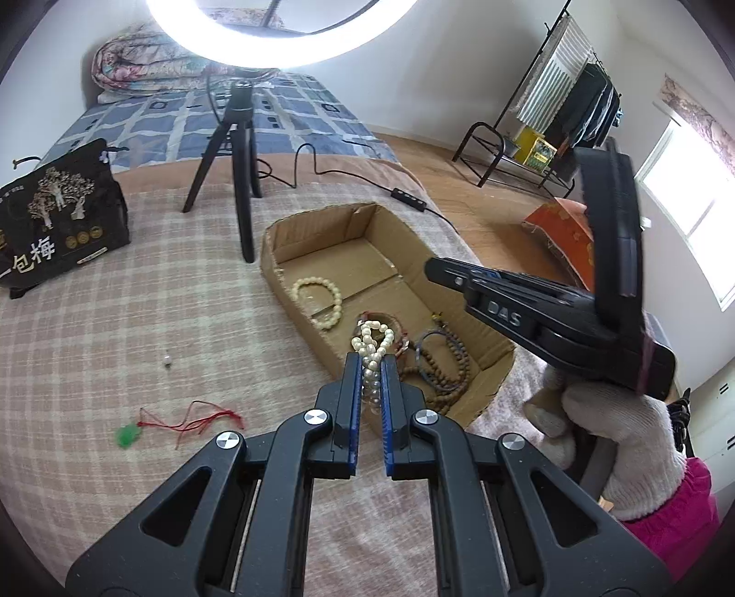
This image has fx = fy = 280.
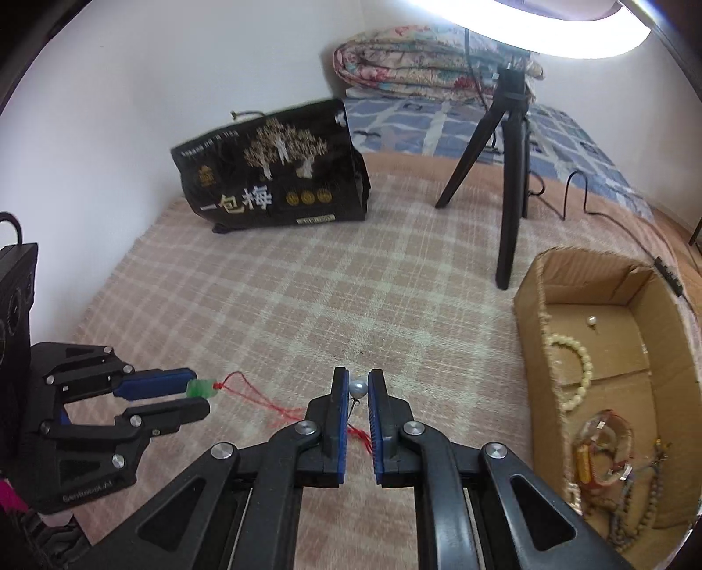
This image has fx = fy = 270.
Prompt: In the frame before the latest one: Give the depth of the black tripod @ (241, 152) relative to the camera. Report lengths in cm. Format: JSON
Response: {"answer_cm": 25.1}

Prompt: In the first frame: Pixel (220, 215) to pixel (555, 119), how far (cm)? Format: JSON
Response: {"answer_cm": 241.2}

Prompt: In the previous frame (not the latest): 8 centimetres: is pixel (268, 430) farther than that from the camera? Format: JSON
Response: {"answer": true}

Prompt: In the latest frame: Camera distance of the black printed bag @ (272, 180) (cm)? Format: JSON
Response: {"answer_cm": 27.3}

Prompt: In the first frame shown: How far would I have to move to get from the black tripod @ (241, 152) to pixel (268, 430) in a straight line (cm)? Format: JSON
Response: {"answer_cm": 27.1}

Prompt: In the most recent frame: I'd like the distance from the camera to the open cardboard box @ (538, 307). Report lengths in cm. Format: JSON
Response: {"answer_cm": 14.3}

